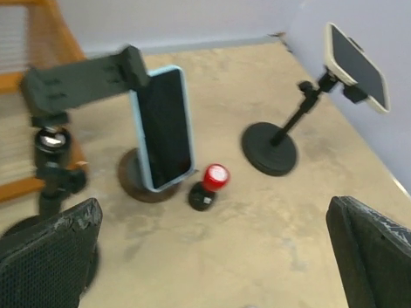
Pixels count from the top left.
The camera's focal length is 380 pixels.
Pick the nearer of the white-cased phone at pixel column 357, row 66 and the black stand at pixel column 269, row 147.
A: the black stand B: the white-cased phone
B
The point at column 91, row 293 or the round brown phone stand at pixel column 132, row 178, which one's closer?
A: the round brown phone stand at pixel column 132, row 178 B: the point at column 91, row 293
B
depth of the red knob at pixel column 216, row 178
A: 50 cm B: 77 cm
A
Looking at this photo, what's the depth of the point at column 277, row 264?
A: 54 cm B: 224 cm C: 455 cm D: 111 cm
A
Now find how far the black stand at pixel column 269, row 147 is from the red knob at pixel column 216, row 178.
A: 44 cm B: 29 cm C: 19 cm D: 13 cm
C
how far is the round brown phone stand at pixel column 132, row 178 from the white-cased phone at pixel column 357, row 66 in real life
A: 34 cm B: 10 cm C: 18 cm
A
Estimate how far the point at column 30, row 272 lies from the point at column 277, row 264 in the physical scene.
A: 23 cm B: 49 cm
B
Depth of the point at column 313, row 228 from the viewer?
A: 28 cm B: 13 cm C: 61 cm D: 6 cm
C
